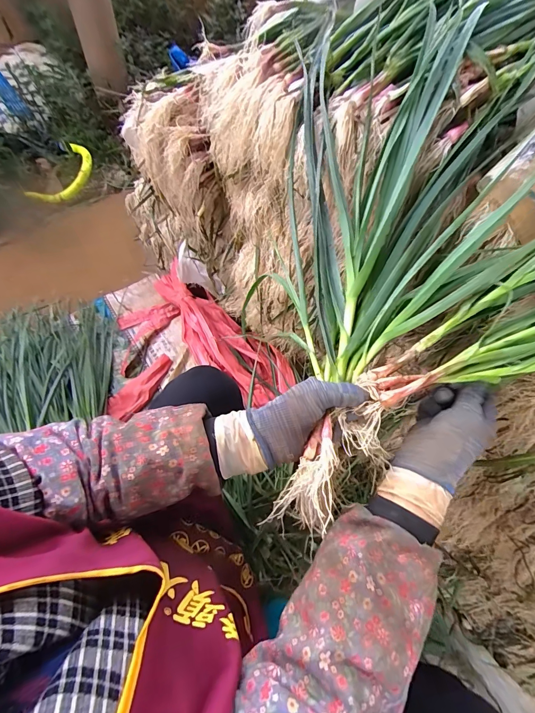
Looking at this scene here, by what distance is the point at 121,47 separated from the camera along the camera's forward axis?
156.6 centimetres

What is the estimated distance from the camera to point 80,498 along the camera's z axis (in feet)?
1.04

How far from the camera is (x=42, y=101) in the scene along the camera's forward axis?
1627 mm

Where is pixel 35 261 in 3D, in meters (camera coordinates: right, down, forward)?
(-0.981, -0.401, 1.424)

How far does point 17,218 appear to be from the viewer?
55.13 inches

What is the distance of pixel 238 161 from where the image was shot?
0.60m

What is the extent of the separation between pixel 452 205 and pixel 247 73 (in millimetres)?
403

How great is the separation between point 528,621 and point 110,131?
7.137ft

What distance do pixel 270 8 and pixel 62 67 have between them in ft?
5.01

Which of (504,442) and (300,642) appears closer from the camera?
(300,642)

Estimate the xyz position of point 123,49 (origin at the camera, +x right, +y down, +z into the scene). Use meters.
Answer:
(-0.672, -1.437, 1.574)

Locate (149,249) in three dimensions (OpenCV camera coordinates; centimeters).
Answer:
(-46.1, -41.9, 131.7)

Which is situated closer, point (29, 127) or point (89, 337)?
point (89, 337)

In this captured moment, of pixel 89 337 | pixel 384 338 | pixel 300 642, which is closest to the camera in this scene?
pixel 300 642

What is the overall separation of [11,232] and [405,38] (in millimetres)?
1586

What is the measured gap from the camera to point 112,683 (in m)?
0.19

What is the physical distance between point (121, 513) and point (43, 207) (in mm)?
1562

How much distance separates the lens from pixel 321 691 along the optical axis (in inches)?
10.12

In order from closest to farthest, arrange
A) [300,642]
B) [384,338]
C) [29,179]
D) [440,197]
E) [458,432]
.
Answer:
1. [300,642]
2. [458,432]
3. [384,338]
4. [440,197]
5. [29,179]

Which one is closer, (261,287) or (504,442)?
(504,442)

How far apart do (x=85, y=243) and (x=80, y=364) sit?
70.8cm

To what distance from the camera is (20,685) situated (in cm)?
19.2

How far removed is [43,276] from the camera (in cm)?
141.9
